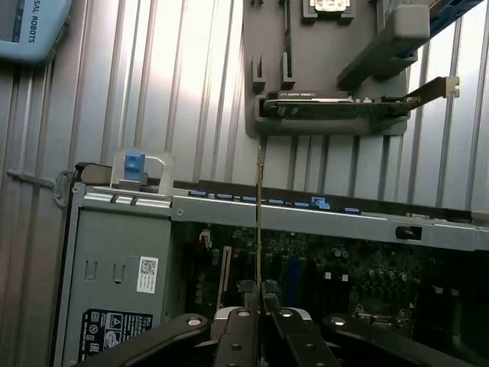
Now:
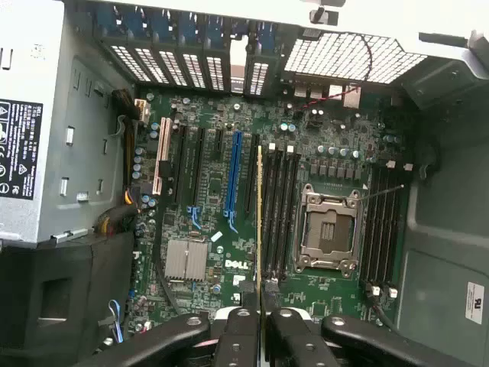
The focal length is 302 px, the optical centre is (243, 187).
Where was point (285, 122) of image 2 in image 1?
[338, 247]
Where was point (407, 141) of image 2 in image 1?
[453, 263]
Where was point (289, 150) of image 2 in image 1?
[344, 279]
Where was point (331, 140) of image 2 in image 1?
[381, 262]
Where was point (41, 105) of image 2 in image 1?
[151, 315]
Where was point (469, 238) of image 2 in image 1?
out of view
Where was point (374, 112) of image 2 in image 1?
hidden
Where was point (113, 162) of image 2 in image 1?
[182, 298]
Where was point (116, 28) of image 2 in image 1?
hidden
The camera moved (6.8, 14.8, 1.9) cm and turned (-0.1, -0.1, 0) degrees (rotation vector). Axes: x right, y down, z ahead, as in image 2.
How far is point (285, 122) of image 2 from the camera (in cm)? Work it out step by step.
Match in image 1: (338, 247)
Lens distortion: small
Corrected for the turn = (338, 247) rotated by (0.1, 0.1, 0) degrees = (339, 246)
Shift in y = 246 - 122 = 124 px
Pixels from centre = 246 - 187 = 59 px
Depth = (focal length * move down - pixels from centre * move ahead) / shift = (302 * 14.8 - 59 * 1.9) / 124 = (4469.6 - 112.1) / 124 = 4357.5 / 124 = 35.1 cm
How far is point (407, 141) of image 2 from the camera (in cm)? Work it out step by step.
Match in image 1: (453, 263)
Lens distortion: small
Corrected for the turn = (453, 263) rotated by (0.1, 0.1, 0) degrees = (454, 263)
Shift in y = 263 - 141 = 122 px
Pixels from centre = 263 - 187 = 76 px
Depth = (focal length * move down - pixels from centre * move ahead) / shift = (302 * 14.8 - 76 * 1.9) / 122 = (4469.6 - 144.4) / 122 = 4325.2 / 122 = 35.5 cm
